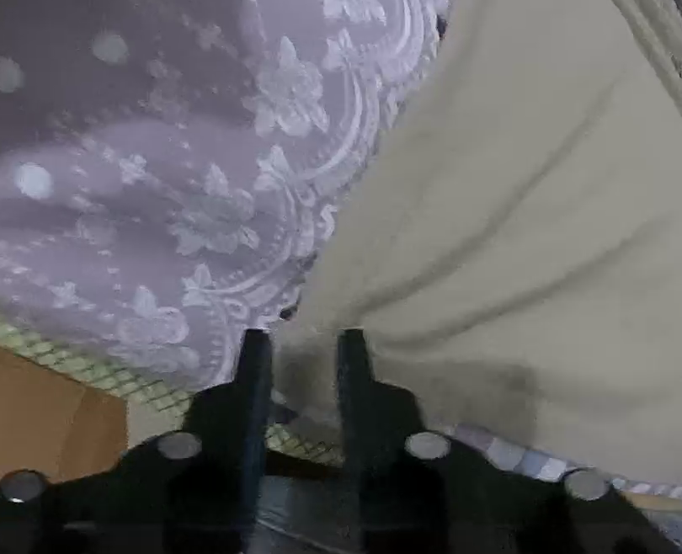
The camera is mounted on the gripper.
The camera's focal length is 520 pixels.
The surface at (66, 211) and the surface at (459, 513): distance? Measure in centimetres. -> Around 10.8 cm
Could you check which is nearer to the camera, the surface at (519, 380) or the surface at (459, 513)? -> The surface at (459, 513)
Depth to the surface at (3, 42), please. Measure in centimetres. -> Around 10.1 cm
